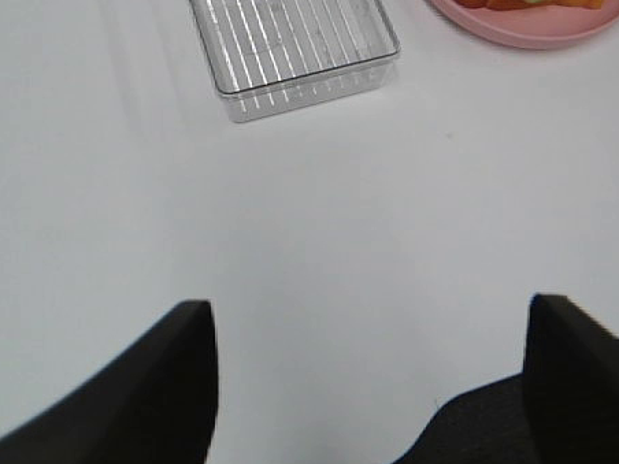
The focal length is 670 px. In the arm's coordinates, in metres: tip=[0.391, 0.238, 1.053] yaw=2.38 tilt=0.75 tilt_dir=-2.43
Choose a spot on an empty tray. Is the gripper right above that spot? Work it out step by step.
Empty tray: pixel (378, 33)
Spot straight below the gripper: (308, 412)
Error right in the image ~ 0.040 m
Error up in the image ~ 0.266 m
Image right, in the arm's axes = (cos(yaw), sin(yaw)) = (cos(2.38), sin(2.38)) = (-0.724, 0.690)
Image up, in the arm's axes = (-sin(yaw), cos(yaw)) = (-0.690, -0.724)
Move = error right * image right + error up * image up = 0.040 * (-0.724, 0.690) + 0.266 * (-0.690, -0.724) = (-0.213, -0.165) m
New position = tip + move = (0.391, 0.238) + (-0.213, -0.165) = (0.178, 0.073) m
Length of the move = sqrt((-0.213)**2 + (-0.165)**2) = 0.269 m
Lined up (within 0.02 m)? 0.269 >= 0.02, so no
